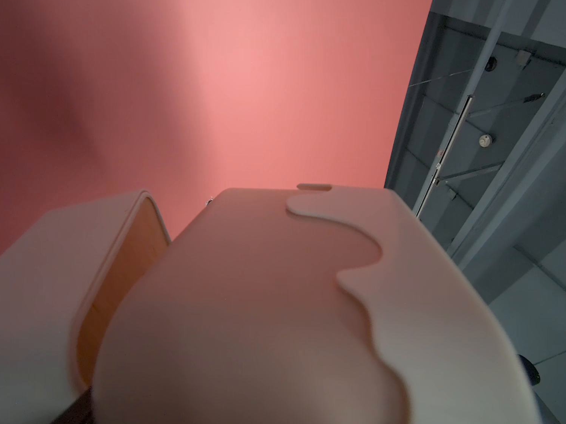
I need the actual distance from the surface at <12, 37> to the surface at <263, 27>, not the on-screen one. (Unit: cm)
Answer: 28.0 cm.
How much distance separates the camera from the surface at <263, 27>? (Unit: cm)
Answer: 33.3 cm.
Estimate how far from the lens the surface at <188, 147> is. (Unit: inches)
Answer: 15.6 in.
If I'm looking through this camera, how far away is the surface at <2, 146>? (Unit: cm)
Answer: 30.5 cm.
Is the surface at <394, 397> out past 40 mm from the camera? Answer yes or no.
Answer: Yes.
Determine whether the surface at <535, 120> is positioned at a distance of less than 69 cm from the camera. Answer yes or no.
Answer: No.
